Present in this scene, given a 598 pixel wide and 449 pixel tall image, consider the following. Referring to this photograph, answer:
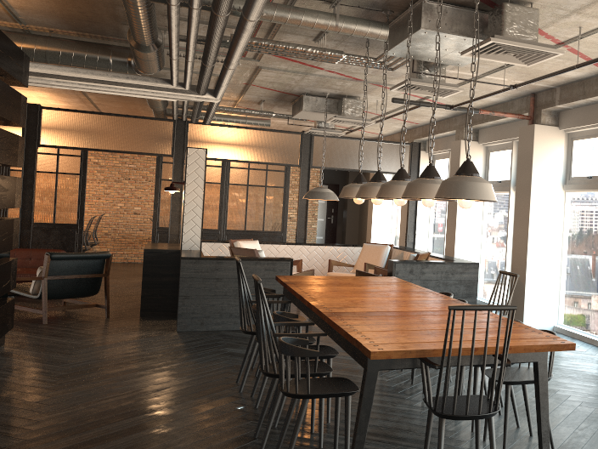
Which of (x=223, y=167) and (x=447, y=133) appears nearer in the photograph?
(x=447, y=133)

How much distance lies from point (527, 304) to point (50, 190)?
8383mm

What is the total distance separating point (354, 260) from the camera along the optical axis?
492 inches

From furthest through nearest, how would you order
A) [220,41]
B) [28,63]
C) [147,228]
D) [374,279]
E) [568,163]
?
[147,228] > [568,163] > [28,63] > [374,279] > [220,41]

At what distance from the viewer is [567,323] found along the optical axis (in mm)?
8563

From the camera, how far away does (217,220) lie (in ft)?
45.8

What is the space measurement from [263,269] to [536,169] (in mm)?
3495

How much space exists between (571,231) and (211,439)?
5522 mm

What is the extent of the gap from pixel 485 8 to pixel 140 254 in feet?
43.1

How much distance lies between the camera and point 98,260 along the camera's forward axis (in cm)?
966

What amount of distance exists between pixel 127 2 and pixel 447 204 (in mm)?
8492

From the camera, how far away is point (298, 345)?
14.2ft

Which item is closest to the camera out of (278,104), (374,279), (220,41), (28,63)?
(220,41)

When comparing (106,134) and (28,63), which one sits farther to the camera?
(106,134)

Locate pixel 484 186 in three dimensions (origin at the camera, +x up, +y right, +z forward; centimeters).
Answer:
(21, 98, 381)

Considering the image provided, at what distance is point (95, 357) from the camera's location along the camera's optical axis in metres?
7.36

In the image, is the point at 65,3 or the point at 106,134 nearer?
the point at 65,3

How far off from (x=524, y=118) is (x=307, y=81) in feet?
9.55

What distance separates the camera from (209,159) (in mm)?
12835

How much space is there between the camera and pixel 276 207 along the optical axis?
1410 cm

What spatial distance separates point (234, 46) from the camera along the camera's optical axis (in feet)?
20.2

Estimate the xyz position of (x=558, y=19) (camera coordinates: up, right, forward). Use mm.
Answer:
(1668, 2001, 5383)

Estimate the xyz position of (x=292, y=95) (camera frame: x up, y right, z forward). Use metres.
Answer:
(1.94, -0.08, 11.30)
